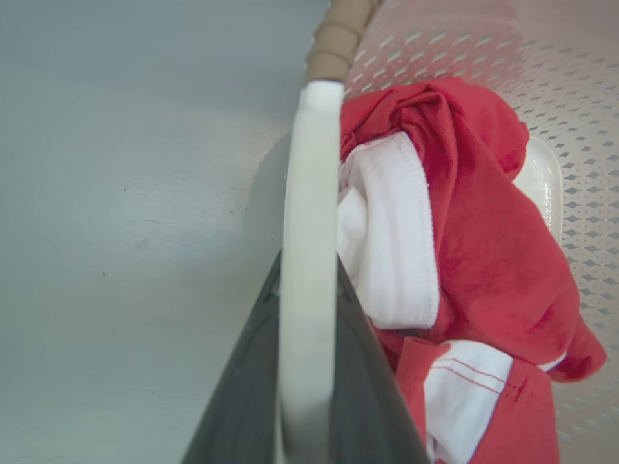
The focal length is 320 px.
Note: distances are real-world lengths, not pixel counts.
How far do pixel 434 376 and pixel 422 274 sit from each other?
1.81 inches

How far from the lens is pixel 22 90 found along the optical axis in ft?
0.63

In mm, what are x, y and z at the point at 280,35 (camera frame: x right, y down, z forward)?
(-21, -145, 232)

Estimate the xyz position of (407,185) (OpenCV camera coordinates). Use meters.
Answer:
(0.041, -0.019, 0.131)

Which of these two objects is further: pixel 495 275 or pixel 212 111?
pixel 212 111

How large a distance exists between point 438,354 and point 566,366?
0.312 ft

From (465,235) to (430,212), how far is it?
22 mm

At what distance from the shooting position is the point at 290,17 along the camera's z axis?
0.23m

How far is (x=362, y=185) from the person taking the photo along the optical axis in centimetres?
13.8

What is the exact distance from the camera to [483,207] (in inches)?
5.29

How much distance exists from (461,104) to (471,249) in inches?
2.53

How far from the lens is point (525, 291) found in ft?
0.43

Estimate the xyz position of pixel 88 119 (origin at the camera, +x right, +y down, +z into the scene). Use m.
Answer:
(-0.147, -0.075, 0.204)

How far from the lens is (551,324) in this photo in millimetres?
138

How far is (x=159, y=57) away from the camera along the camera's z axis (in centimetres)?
21.5

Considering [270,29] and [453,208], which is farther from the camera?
[270,29]

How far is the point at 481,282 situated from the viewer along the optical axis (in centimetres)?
13.5

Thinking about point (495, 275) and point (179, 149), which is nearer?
point (495, 275)

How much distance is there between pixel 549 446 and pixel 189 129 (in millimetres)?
266

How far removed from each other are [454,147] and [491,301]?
0.07m

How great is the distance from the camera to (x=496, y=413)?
12.5 centimetres
